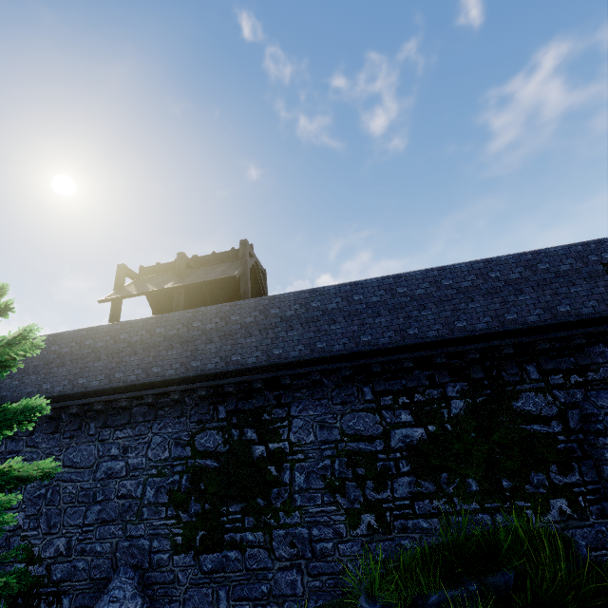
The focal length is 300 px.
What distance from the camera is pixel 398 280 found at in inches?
416

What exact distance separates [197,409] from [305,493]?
14.9 feet

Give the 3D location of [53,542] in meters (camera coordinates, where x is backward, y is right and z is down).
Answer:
(-9.89, -8.14, 7.77)

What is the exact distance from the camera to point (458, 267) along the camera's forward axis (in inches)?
408

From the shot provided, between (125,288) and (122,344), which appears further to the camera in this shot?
(125,288)

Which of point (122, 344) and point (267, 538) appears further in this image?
point (122, 344)

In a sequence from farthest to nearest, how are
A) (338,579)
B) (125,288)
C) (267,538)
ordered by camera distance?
(125,288) > (267,538) > (338,579)

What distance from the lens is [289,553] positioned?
8672 millimetres

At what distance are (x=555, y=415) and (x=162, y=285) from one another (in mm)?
14344

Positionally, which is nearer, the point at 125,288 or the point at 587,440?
the point at 587,440

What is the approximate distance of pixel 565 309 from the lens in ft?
30.5

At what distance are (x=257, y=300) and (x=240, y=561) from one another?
314 inches

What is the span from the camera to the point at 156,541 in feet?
30.8

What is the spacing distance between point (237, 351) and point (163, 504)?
17.3ft

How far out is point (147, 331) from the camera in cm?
1161

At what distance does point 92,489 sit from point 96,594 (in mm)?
2847

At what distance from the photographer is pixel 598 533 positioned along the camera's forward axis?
7.68m

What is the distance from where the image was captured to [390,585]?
16.0 ft

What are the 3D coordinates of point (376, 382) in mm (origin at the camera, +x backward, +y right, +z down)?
(-9820, 2348, 2532)

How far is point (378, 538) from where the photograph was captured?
844cm

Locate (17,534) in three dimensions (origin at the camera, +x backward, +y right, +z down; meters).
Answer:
(-10.19, -9.60, 7.72)

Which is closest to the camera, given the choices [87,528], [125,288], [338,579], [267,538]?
[338,579]

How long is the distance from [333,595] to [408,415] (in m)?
5.15
